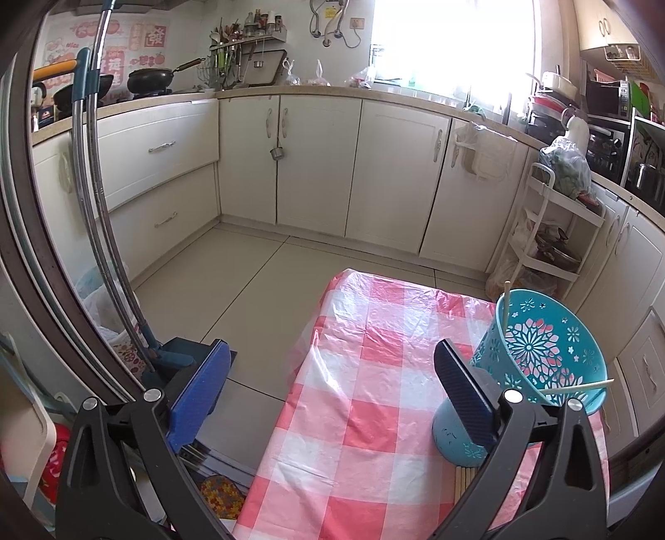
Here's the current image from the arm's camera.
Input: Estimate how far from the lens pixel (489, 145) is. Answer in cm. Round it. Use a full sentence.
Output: From the viewpoint of this photo, pixel (489, 145) is 71 cm away.
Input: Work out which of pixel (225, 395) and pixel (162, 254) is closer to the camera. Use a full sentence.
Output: Between pixel (225, 395) and pixel (162, 254), the one that comes first in depth is pixel (225, 395).
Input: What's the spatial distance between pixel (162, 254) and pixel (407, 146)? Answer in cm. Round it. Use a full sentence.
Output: The direct distance between pixel (162, 254) and pixel (407, 146) works out to 119 cm.
